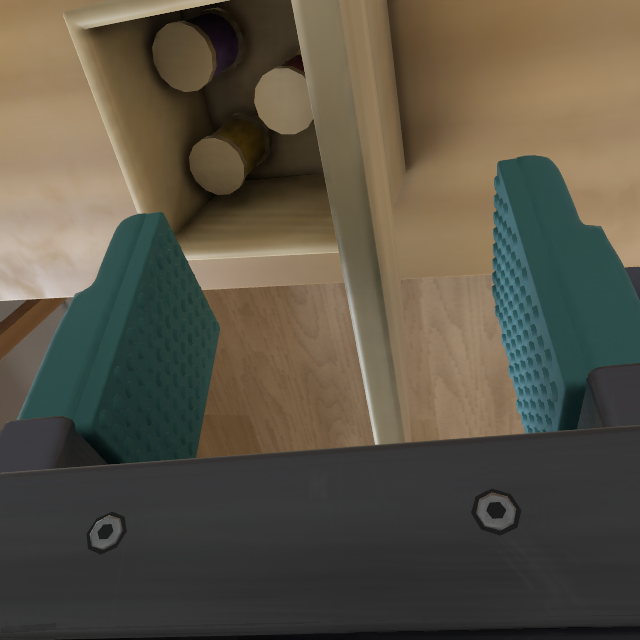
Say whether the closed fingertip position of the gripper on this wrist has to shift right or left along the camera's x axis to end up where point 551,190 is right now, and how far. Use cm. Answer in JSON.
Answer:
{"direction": "right", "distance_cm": 3.6}

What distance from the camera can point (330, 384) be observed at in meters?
1.668

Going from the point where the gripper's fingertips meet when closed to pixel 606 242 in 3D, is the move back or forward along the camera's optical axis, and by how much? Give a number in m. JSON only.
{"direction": "back", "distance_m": 0.039}

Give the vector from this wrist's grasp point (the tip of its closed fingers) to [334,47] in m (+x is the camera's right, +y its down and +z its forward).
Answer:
(-0.002, -0.033, -0.029)

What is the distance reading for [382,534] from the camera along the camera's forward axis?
0.061 meters

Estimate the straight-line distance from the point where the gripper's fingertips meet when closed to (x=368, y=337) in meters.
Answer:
0.020

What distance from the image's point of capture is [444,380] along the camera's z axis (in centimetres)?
155.9

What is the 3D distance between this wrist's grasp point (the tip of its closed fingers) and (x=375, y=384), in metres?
0.033

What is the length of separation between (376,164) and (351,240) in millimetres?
51

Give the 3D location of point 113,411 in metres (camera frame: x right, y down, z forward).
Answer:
(-0.033, 0.015, 0.095)

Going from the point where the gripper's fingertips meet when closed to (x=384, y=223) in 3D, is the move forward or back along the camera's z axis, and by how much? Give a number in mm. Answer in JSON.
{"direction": "forward", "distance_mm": 42}

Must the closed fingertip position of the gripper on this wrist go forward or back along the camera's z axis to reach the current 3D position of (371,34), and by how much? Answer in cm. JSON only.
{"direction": "forward", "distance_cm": 13.7}

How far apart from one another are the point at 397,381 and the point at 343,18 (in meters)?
0.082

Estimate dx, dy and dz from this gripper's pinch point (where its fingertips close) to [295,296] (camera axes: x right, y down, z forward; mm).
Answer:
(-67, -46, 1393)

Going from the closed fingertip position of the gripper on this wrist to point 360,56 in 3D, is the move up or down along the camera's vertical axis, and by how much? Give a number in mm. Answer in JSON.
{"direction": "up", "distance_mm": 50}

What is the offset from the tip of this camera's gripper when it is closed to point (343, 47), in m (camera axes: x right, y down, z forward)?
(0.000, -0.033, -0.029)

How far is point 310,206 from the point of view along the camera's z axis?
31.6 cm

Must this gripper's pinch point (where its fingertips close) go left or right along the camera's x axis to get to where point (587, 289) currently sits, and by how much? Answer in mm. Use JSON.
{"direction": "right", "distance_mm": 34}

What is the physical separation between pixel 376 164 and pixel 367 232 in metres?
0.051

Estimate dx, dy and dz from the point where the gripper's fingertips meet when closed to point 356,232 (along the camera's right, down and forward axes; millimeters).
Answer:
(3, -4, -11)
